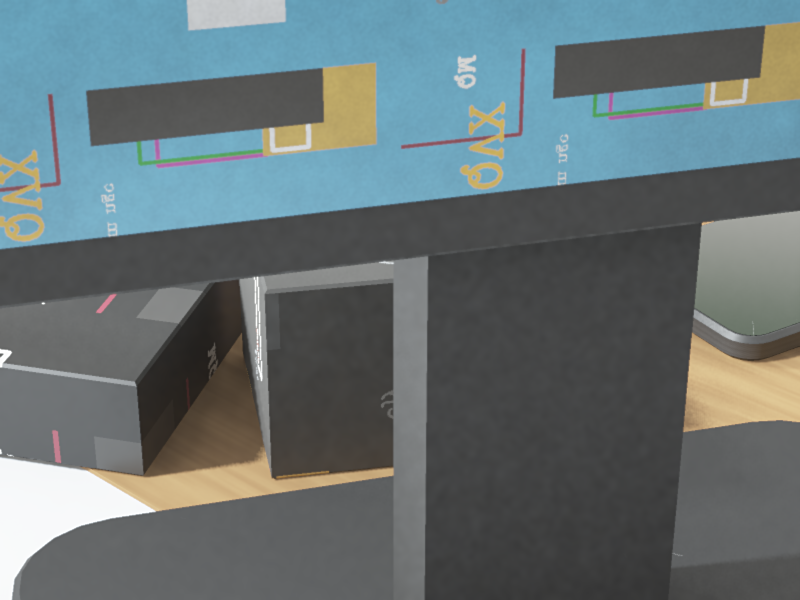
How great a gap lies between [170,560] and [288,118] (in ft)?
0.502

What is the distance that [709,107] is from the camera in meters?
0.327

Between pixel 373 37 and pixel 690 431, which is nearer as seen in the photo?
pixel 373 37

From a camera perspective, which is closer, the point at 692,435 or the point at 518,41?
the point at 518,41

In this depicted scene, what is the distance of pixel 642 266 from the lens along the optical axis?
0.351 m

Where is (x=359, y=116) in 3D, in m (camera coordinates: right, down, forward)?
(-0.007, -0.031, 0.309)

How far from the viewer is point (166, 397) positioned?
0.480 meters

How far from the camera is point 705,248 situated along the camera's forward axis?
570mm

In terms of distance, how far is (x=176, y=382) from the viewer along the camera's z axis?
487mm

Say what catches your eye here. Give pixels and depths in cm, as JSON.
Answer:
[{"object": "box", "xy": [110, 372], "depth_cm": 46.2}]

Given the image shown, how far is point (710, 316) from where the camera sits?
53.1cm

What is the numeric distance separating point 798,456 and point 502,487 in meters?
0.125

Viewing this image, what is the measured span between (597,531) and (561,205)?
0.084 meters

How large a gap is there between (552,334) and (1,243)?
0.110 m

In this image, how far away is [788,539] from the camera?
0.431 meters

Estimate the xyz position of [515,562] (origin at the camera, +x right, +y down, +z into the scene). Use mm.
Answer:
(24, 55, 377)

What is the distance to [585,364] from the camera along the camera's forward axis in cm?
35.8
